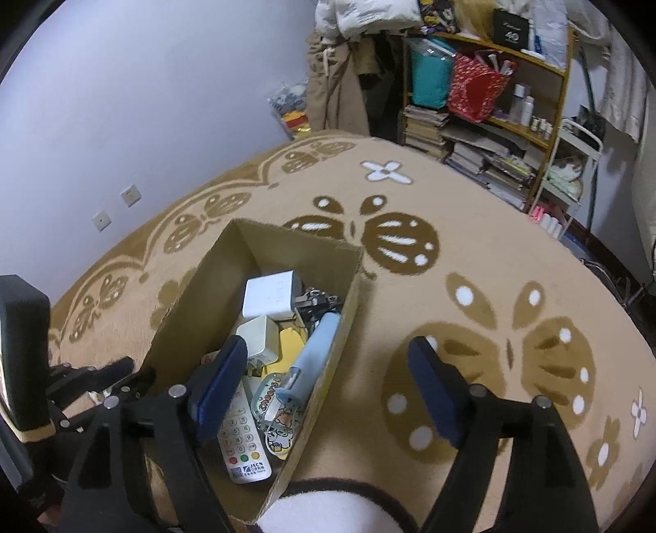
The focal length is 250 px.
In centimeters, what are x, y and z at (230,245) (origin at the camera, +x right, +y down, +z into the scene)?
(-10.1, -2.8, 25.2)

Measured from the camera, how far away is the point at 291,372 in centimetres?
20.0

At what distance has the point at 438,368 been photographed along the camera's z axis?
86 millimetres

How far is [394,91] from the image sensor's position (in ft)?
3.132

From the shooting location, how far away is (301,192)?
0.425 meters

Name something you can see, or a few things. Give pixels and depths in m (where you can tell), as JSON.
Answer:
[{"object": "strap", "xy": [315, 303], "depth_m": 0.273}, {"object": "white fluffy sleeve", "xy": [311, 512]}, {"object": "white remote", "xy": [242, 442], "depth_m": 0.186}, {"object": "open cardboard box", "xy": [197, 311], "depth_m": 0.225}, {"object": "shelf", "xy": [519, 130], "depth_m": 0.638}]

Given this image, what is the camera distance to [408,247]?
0.334 m

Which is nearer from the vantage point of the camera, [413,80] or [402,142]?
[413,80]

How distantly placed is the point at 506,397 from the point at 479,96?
927 mm

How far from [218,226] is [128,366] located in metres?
0.289

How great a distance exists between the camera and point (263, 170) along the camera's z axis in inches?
20.31

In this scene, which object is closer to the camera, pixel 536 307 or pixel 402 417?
pixel 402 417

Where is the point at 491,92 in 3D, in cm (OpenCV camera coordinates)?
(57.5, -62.5, 56.9)

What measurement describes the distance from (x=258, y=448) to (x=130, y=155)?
1.241 meters

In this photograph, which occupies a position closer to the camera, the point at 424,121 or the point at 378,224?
the point at 378,224

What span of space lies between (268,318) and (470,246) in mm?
293

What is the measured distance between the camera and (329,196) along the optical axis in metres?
0.408

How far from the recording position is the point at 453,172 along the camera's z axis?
17.65 inches
